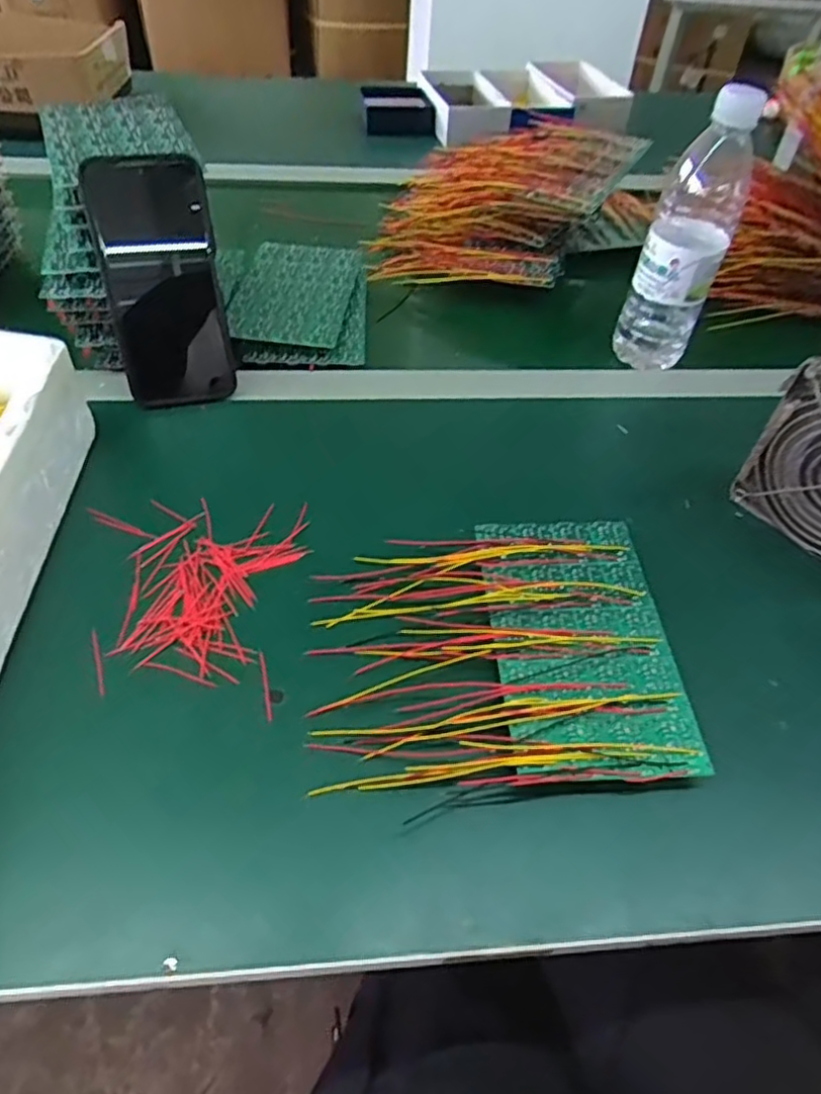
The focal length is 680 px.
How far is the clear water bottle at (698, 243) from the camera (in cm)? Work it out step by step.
Edge pixels: (742, 83), (639, 369)
True size: about 24.8 cm
Size in pixels = sqrt((742 - 639)^2 + (369 - 83)^2) = 304 px
Depth = focal length * true size / size in pixels = 680 * 24.8 / 304 = 55.5 cm
